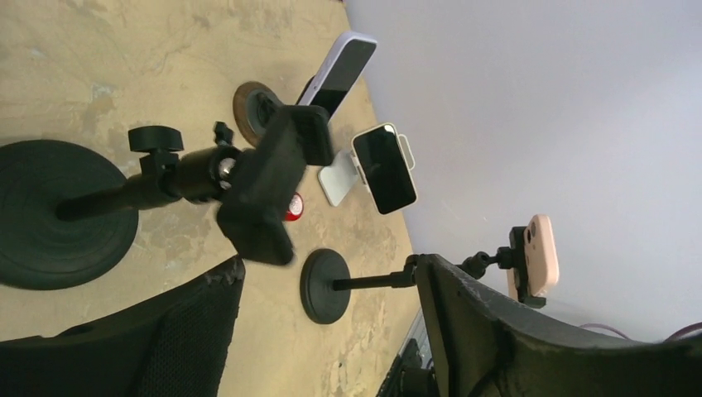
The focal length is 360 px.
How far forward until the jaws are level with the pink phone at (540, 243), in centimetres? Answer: Approximately 12.5 cm.
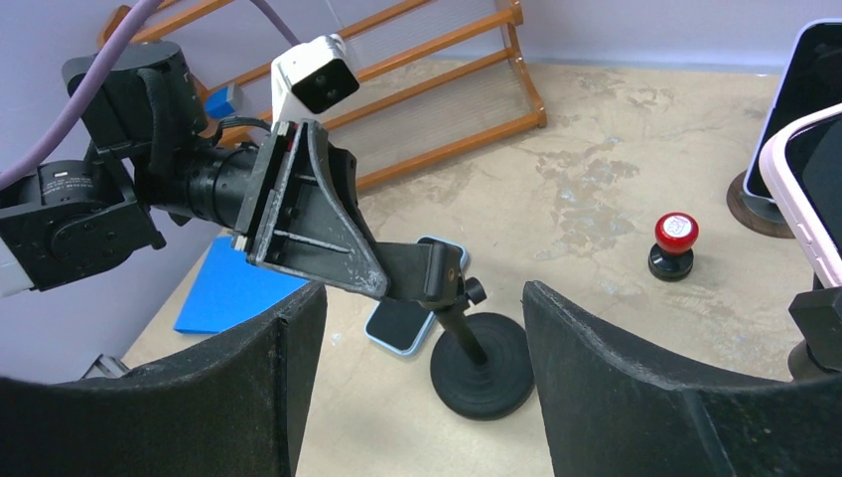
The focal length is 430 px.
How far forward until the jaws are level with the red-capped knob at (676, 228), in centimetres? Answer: Approximately 17.4 cm.
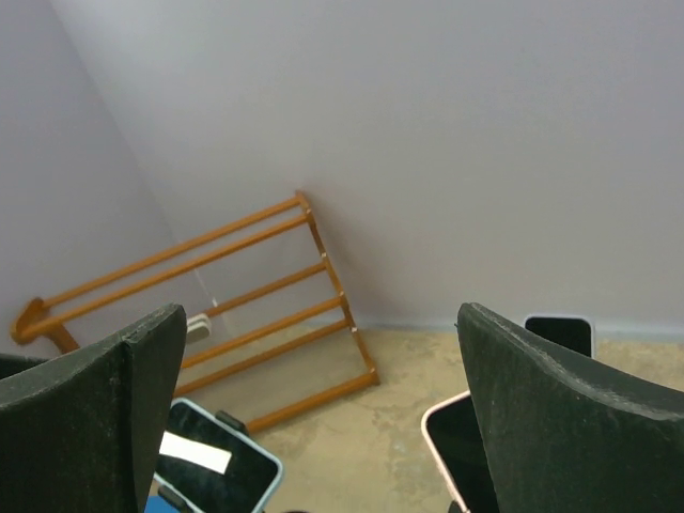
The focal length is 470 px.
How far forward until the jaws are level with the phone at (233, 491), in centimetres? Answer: Approximately 1.9 cm.
